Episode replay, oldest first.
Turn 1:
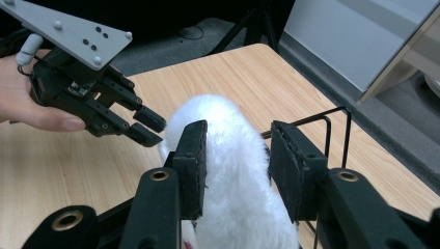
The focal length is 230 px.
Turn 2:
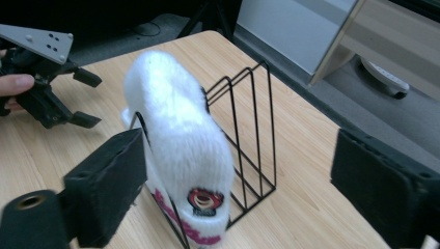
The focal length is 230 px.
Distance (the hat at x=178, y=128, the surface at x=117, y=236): 0.2 m
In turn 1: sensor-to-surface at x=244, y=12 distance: 1.6 m
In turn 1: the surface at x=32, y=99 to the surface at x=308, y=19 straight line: 1.6 m
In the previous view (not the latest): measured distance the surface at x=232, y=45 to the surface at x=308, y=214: 1.7 m
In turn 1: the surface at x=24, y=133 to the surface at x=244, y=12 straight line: 1.5 m
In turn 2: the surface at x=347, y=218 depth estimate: 0.3 m
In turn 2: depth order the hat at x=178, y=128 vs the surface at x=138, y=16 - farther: the surface at x=138, y=16
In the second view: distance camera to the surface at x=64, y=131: 0.4 m
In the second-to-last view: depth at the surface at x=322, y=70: 1.5 m
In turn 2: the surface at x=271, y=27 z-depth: 1.5 m
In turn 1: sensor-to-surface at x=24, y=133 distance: 0.3 m
